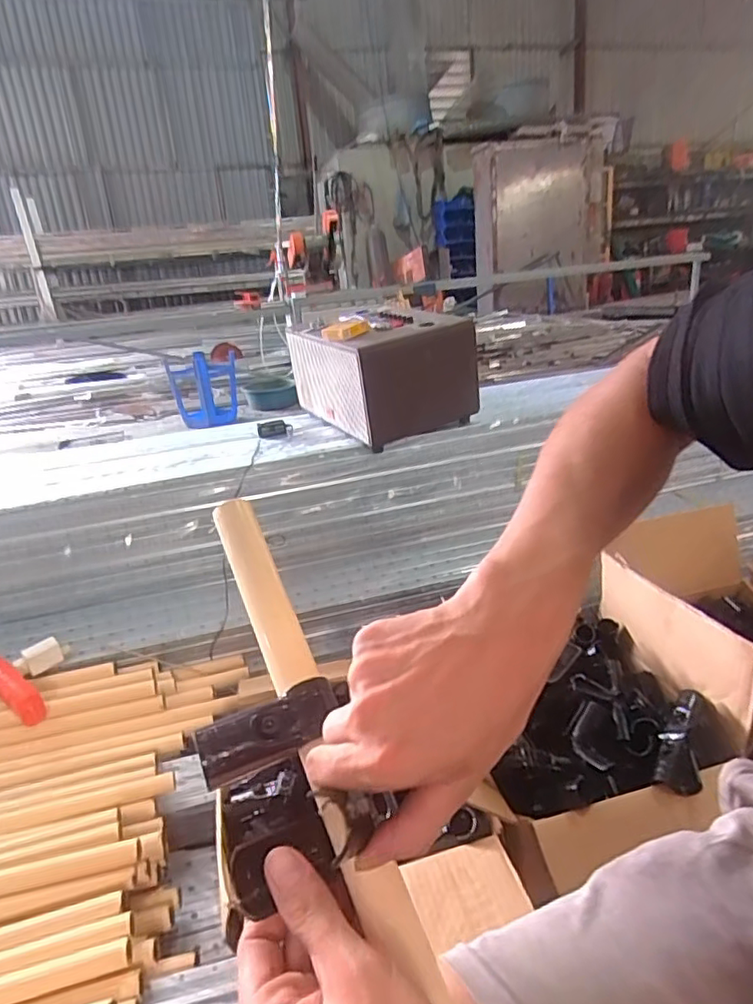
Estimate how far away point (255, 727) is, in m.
0.322
